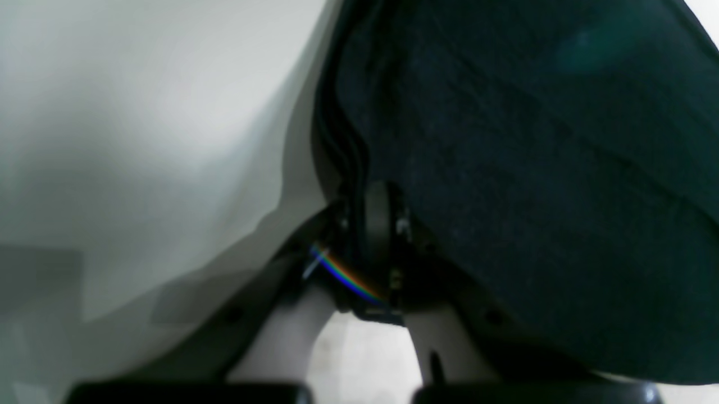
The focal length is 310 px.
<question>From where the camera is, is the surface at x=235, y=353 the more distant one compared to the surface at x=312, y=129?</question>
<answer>no</answer>
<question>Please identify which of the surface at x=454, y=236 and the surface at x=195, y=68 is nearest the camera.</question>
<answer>the surface at x=195, y=68</answer>
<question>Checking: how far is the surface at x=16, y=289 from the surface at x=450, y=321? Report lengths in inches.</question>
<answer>5.0 in</answer>
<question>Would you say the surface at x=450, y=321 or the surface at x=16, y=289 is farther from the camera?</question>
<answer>the surface at x=16, y=289</answer>
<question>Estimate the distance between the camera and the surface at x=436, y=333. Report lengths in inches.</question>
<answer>2.9 in</answer>
